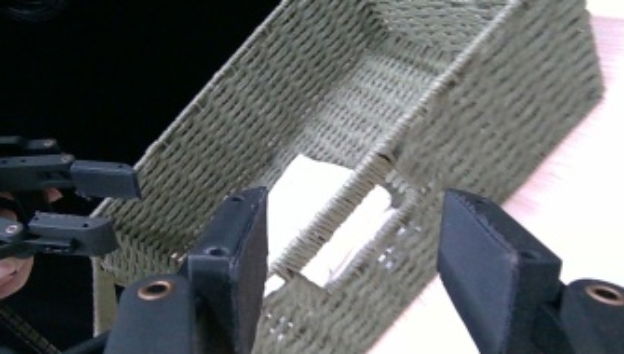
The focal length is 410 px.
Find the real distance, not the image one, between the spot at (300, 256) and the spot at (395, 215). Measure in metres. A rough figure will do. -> 0.07 meters
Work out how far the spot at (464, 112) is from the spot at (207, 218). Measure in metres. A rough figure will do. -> 0.33 meters
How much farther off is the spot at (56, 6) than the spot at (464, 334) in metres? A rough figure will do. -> 0.57 meters
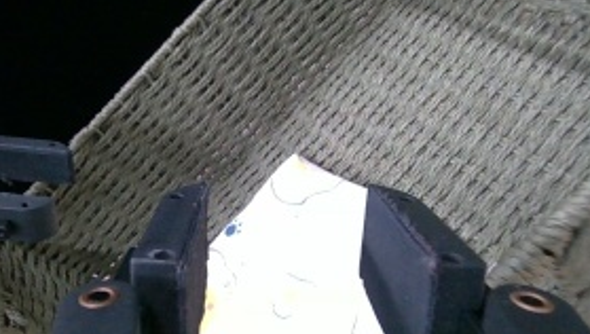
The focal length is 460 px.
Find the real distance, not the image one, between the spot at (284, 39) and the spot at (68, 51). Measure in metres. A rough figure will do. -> 0.67 meters
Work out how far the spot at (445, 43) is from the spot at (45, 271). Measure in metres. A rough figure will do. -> 0.33 meters
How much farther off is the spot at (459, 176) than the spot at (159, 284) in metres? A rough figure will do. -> 0.21 meters
